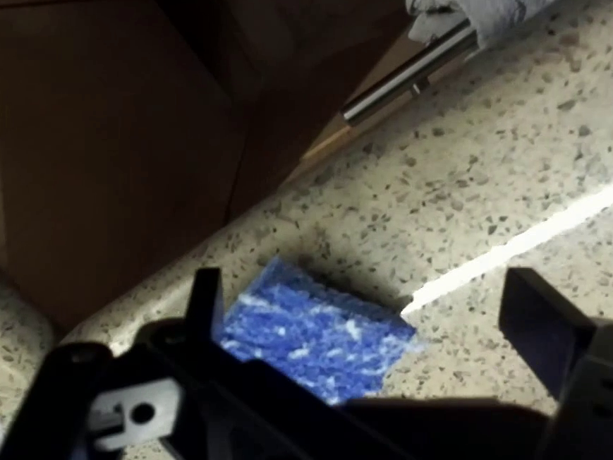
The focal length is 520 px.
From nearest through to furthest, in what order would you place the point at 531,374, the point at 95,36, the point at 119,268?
the point at 531,374
the point at 119,268
the point at 95,36

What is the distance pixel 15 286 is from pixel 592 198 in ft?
0.804

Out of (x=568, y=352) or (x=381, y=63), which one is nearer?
(x=568, y=352)

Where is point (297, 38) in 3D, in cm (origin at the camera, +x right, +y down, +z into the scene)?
(-1.8, -34.0, 92.5)

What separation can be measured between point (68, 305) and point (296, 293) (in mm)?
160

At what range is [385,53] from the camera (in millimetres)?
427

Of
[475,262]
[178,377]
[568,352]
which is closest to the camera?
[178,377]

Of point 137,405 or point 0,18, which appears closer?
point 137,405

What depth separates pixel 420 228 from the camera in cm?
19.3

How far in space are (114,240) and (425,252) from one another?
0.784ft

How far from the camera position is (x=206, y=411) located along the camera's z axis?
0.094 meters

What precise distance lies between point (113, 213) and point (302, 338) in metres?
0.246

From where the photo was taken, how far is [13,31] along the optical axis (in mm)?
397

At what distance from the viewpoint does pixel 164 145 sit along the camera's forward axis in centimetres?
53.8

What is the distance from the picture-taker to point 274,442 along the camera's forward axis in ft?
0.262

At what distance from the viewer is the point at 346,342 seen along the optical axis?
18.6cm

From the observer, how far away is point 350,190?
188 millimetres

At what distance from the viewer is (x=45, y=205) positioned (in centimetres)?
31.2

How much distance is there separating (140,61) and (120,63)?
6.6 centimetres

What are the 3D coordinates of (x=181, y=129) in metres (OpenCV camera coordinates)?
(-0.151, -0.121, 0.615)

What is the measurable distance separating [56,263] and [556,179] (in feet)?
0.829

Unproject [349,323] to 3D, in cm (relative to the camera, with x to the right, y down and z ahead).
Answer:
(1.4, 3.2, 17.7)

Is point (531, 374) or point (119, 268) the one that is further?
point (119, 268)
